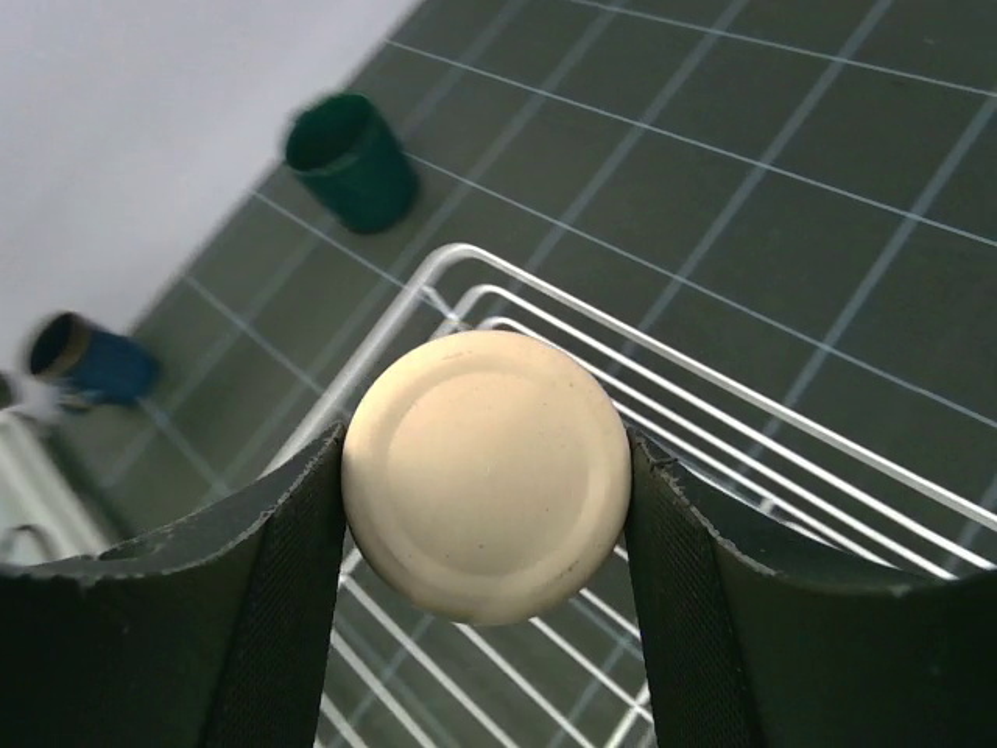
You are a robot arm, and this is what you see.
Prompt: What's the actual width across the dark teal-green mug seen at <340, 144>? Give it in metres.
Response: approximately 0.079 m

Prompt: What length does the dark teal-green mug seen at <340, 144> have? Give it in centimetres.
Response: approximately 11.3 cm

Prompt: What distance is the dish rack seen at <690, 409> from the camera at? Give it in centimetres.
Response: approximately 38.4 cm

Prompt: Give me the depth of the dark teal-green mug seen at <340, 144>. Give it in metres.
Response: approximately 0.519 m

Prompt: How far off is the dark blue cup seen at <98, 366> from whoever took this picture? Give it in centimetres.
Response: approximately 50.1 cm

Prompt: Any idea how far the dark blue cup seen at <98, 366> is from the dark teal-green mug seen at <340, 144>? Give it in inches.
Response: approximately 10.8 in

